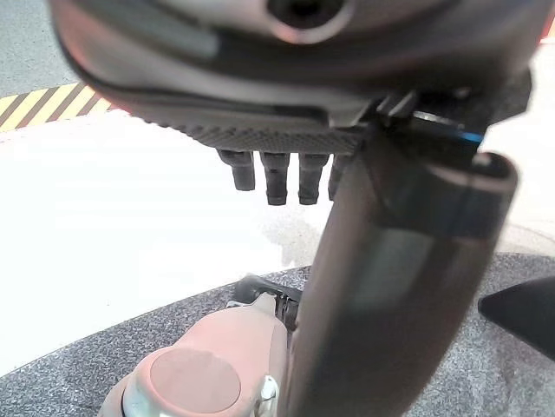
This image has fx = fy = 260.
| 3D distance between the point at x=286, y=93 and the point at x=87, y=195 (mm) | 578 |
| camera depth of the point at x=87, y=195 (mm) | 501 |
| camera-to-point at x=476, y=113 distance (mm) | 66 |
